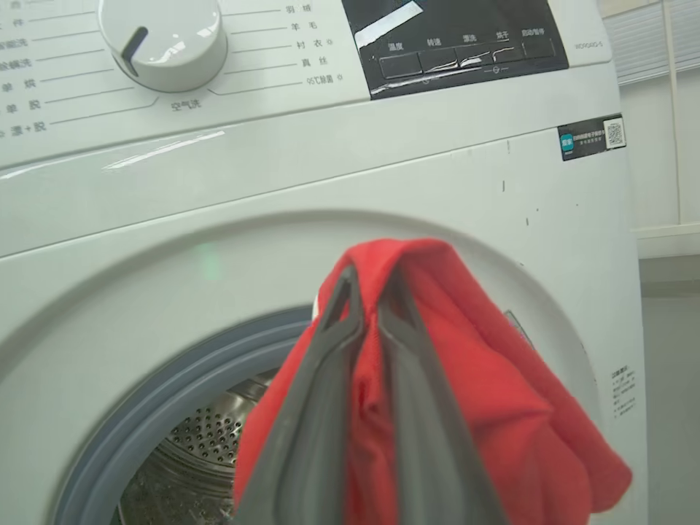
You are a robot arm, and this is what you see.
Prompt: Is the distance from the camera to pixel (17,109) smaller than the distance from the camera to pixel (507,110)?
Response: Yep

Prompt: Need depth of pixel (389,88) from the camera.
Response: Pixel (389,88) sits 20.9 centimetres from the camera.

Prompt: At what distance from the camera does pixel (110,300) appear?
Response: The photo places pixel (110,300) at a depth of 20.8 centimetres.

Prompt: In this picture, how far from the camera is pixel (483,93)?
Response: From where the picture was taken, pixel (483,93) is about 22.2 centimetres away.

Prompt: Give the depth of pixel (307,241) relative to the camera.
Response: From the lens, pixel (307,241) is about 22.3 centimetres away.

